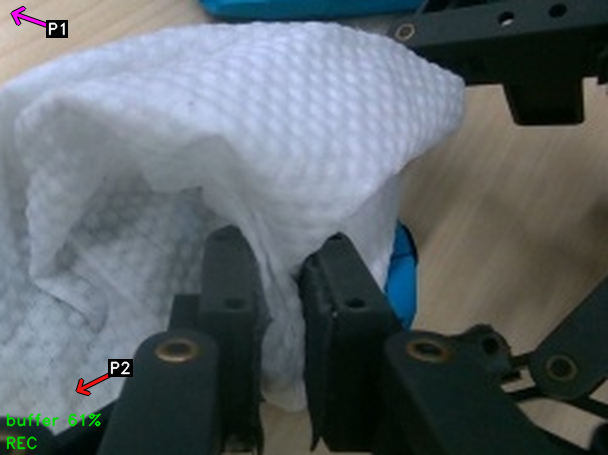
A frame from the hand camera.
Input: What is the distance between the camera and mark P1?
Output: 0.175 m
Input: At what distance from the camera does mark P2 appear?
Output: 0.090 m
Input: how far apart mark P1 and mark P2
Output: 0.151 m
